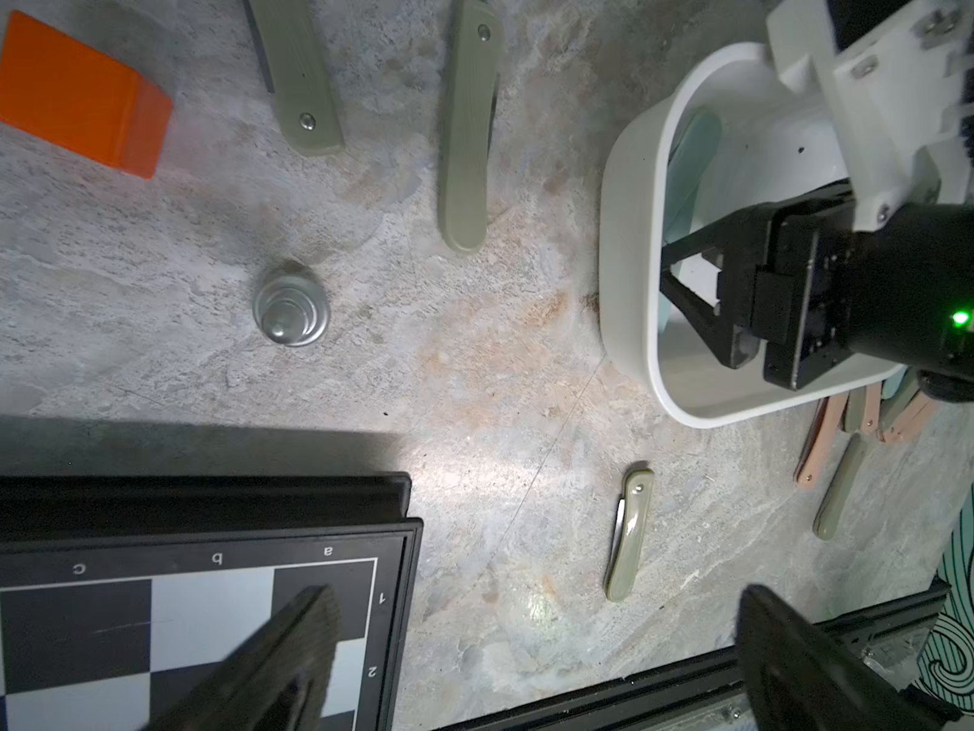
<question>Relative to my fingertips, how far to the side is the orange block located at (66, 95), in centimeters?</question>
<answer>Left: 13.7 cm</answer>
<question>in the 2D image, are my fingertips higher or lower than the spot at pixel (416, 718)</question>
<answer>Higher</answer>
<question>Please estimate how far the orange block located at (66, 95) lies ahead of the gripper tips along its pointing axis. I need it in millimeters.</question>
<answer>Approx. 80 mm</answer>
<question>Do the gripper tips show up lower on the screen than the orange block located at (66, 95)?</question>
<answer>Yes</answer>
